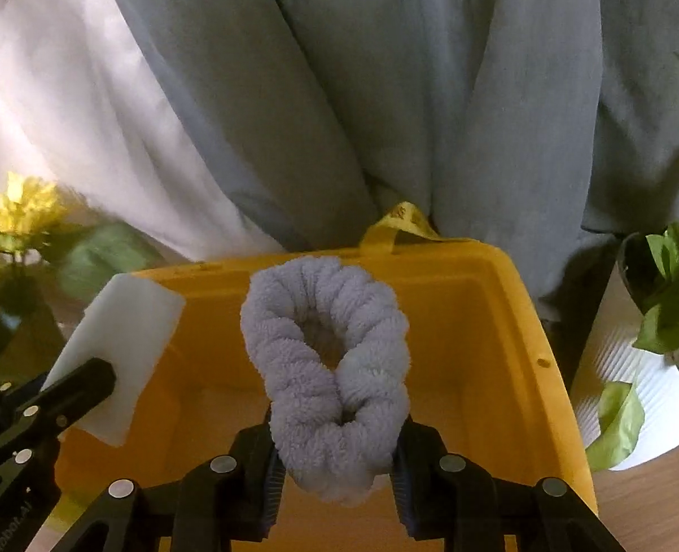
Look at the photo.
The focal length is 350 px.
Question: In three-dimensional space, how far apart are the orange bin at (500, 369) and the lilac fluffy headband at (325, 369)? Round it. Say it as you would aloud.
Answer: Eleven centimetres.

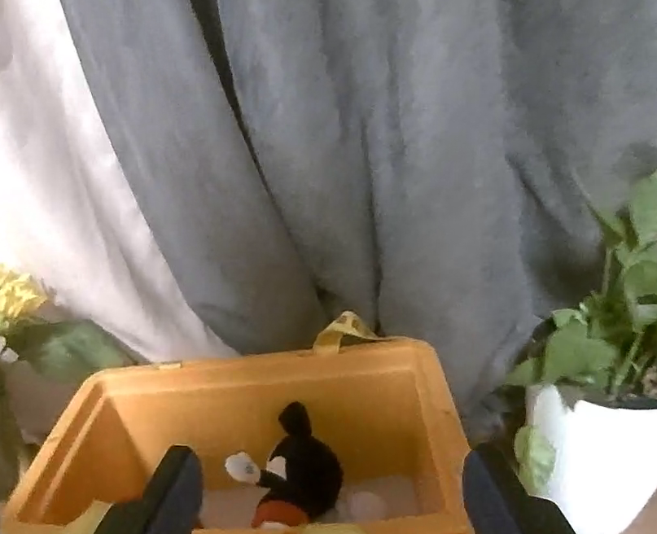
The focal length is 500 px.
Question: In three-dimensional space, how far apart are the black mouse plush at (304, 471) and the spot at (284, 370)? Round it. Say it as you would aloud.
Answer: Eight centimetres.

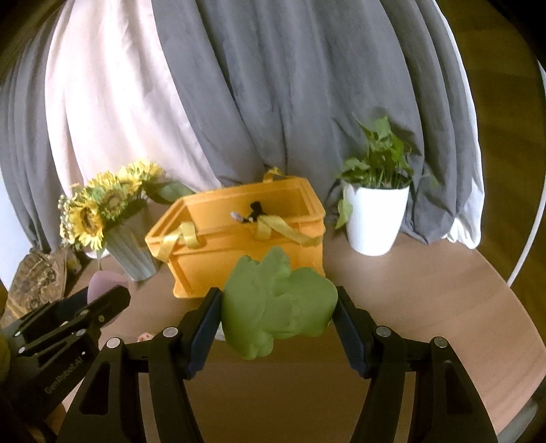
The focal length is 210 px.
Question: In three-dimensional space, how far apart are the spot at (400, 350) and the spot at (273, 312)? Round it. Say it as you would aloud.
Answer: Six centimetres.

